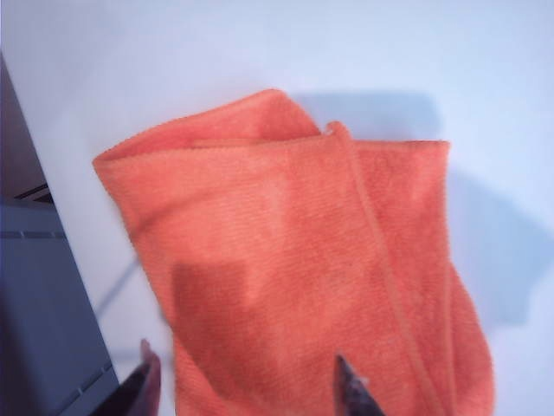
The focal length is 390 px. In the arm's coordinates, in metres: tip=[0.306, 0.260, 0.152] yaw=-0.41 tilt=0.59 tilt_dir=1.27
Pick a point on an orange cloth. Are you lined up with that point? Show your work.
Orange cloth: at (285, 259)
Spot straight below the gripper: (276, 299)
Offset right in the picture ≈ 0.004 m
Offset up in the picture ≈ 0.017 m
Picture right, in the arm's axes = (cos(yaw), sin(yaw)) = (cos(-0.41), sin(-0.41)) = (0.917, -0.399)
Picture up, in the arm's axes = (-sin(yaw), cos(yaw)) = (0.399, 0.917)
Move = offset right · picture right + offset up · picture up = 0.004 · (0.917, -0.399) + 0.017 · (0.399, 0.917) = (0.010, 0.014) m
New position = tip + move = (0.306, 0.260) + (0.010, 0.014) = (0.316, 0.274) m
Distance to move = √(0.010² + 0.014²) = 0.017 m
Lined up (within 0.02 m)? 0.017 < 0.02, so yes
